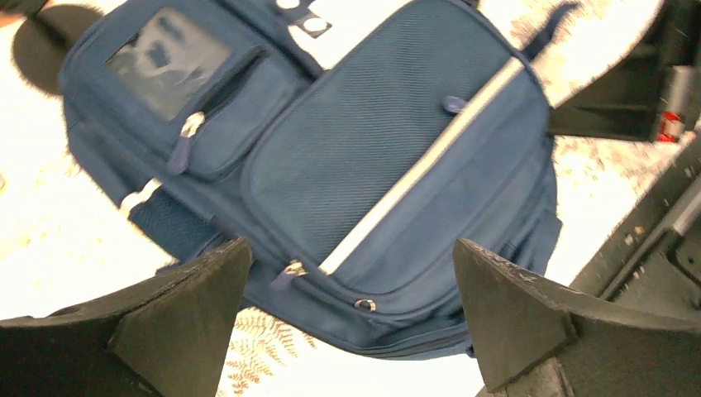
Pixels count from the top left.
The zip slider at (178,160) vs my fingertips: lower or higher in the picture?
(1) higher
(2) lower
1
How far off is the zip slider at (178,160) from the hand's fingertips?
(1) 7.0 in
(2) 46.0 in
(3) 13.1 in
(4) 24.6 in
1
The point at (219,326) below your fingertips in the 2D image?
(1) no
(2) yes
2
